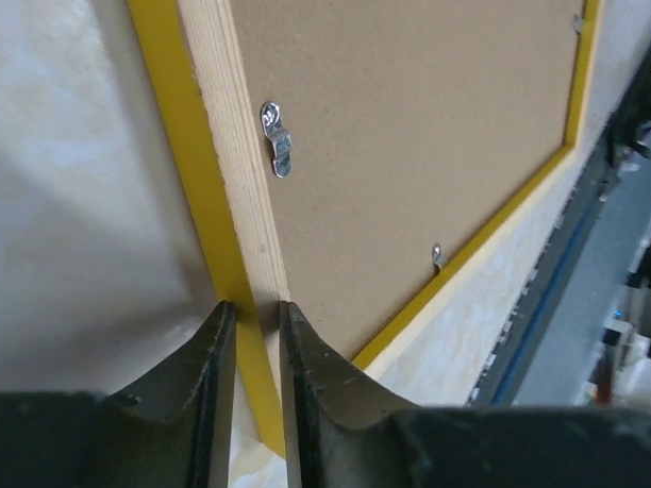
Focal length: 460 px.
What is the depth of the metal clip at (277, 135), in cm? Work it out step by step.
True size: about 2.5 cm
Endpoints: (269, 101), (287, 174)
Apparent size = sqrt((287 - 269)^2 + (174 - 101)^2) = 75 px
Depth = focal length * true size / apparent size = 460 * 2.5 / 75 = 15.3 cm
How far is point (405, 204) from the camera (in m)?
0.219
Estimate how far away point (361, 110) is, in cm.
17.8
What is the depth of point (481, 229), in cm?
29.2
